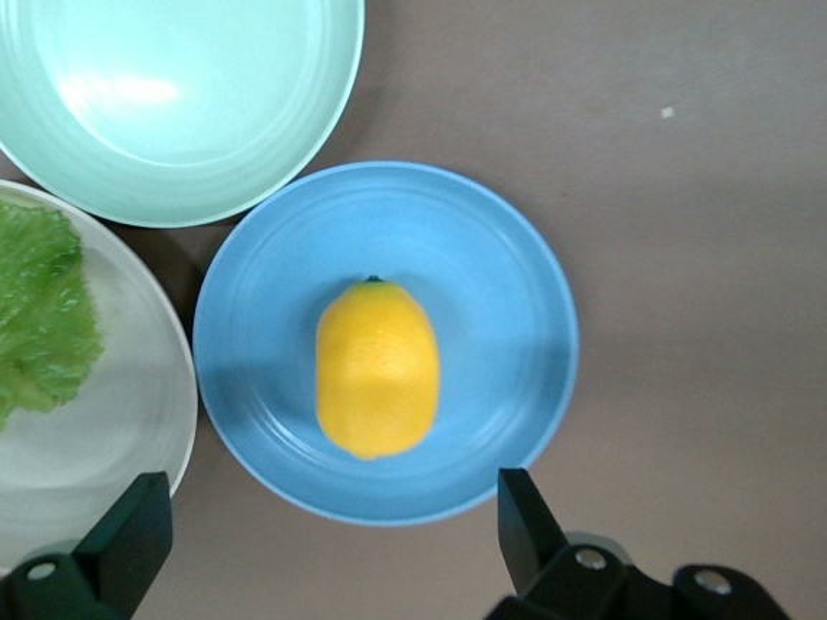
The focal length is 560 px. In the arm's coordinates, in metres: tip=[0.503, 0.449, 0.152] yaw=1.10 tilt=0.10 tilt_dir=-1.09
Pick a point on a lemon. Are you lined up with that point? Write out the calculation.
Lemon: pixel (376, 368)
Where the gripper would land: (357, 369)
Gap right in the picture ~ 0.009 m
Gap up in the picture ~ 0.000 m
Picture right, in the arm's axes = (cos(yaw), sin(yaw)) = (cos(1.10), sin(1.10)) = (0.454, 0.891)
Picture up, in the arm's axes = (-sin(yaw), cos(yaw)) = (-0.891, 0.454)
Move = gap right * picture right + gap up * picture up = 0.009 * (0.454, 0.891) + 0.000 * (-0.891, 0.454) = (0.004, 0.008) m
Target = tip + move = (0.503, 0.449) + (0.004, 0.008) = (0.507, 0.457) m
Length of the move = sqrt(0.004**2 + 0.008**2) = 0.009 m
Lined up (within 0.02 m)? 0.009 < 0.02, so yes
